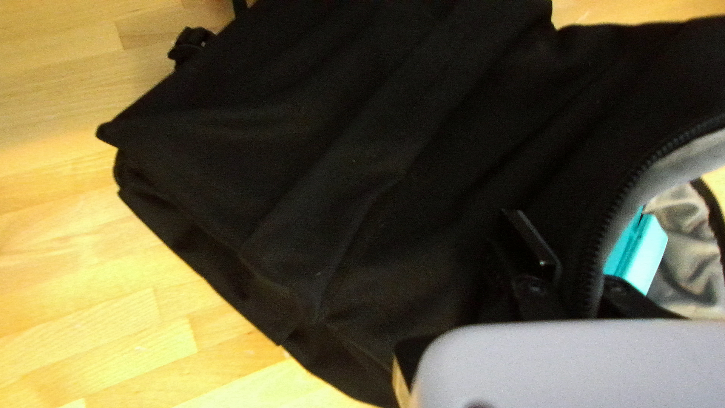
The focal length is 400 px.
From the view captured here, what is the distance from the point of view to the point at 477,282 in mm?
177

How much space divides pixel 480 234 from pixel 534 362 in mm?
112

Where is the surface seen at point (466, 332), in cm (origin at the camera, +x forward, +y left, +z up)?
(8.0, -2.1, -2.5)

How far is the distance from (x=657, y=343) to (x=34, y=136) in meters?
0.384

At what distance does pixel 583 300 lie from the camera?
0.114 meters

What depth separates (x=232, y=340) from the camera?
11.46 inches

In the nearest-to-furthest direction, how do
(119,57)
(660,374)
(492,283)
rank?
(660,374) → (492,283) → (119,57)

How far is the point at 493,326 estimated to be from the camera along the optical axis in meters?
0.082

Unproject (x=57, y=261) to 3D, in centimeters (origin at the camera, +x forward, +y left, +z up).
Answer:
(28.1, 21.5, -3.5)

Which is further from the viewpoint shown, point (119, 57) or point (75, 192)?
point (119, 57)

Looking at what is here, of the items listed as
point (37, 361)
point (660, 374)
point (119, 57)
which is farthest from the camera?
point (119, 57)

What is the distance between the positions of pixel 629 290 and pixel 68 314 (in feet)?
1.069

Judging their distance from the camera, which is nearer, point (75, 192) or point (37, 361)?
point (37, 361)

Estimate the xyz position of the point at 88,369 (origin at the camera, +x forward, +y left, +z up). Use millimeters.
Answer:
(268, 184, -107)

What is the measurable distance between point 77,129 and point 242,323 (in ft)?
0.647

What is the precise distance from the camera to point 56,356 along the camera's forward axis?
0.267 meters

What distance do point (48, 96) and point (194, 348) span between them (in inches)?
8.90

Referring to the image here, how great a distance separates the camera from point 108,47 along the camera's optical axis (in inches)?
12.84

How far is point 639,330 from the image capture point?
80 millimetres

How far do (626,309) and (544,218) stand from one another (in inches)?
2.05

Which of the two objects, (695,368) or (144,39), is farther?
(144,39)

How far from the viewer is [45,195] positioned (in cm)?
29.0

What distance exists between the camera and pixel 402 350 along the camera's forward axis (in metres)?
0.102
